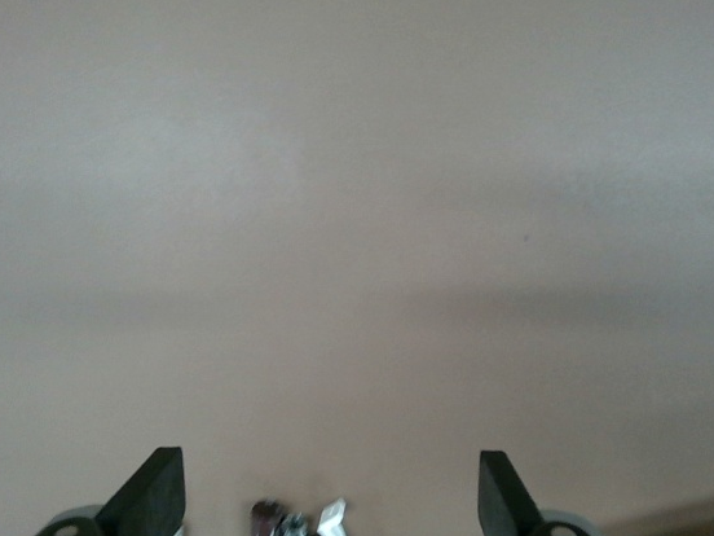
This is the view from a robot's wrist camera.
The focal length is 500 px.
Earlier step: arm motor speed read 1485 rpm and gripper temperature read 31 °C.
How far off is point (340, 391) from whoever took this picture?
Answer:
0.463 m
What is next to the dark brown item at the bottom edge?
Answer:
Small shiny, silvery-white pieces
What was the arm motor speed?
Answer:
1485 rpm
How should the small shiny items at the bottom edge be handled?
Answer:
Grip them gently and slowly, since it isn't clear what they are or how fragile they may be.
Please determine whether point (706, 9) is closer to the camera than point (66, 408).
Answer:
Yes
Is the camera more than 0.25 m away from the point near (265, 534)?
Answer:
Yes
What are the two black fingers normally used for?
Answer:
Gripping and holding objects
